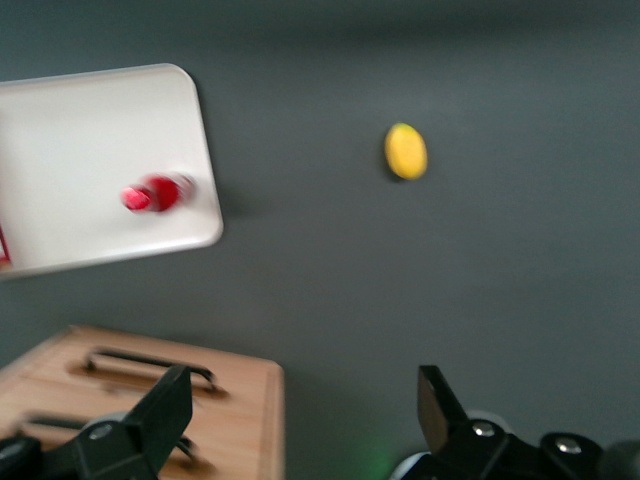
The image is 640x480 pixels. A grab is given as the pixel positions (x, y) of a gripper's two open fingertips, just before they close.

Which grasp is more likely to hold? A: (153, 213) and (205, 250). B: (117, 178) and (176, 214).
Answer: B

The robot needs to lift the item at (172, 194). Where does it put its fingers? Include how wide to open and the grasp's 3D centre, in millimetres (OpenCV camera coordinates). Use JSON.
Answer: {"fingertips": [[144, 177], [151, 217]], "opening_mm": 44, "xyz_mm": [-193, -47, 419]}

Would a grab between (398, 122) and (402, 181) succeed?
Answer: Yes

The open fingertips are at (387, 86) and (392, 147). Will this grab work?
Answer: No

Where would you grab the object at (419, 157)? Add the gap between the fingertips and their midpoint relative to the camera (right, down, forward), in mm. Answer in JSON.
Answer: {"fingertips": [[378, 155], [426, 149]], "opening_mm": 76, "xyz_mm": [122, -137, 599]}

